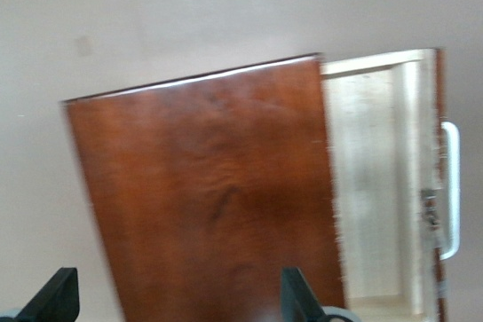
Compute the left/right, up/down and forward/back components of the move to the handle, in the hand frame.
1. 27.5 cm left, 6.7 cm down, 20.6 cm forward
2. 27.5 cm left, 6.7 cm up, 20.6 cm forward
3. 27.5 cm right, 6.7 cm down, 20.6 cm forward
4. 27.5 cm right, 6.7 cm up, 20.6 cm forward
4.
